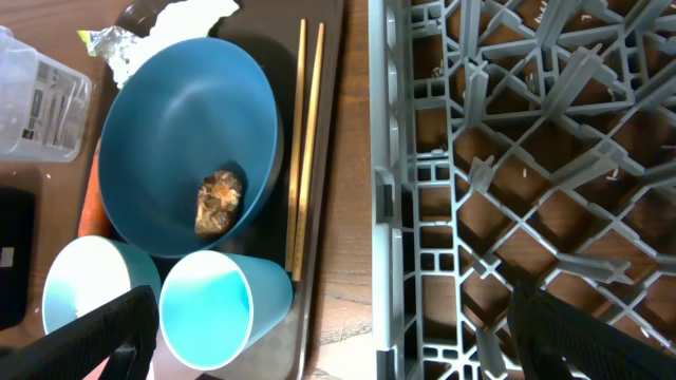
> Suppose another picture is butted against this photo's right edge. Is the grey rack at 627,72 nearer that shared border than the opposite edge?
Yes.
> Does a leftward nudge carry the blue bowl at 193,125 away from the centre or toward the centre of the image?
Away from the centre.
> The grey rack at 627,72 would end up on which side, left or right, if the picture were turned through 180°?
Left.
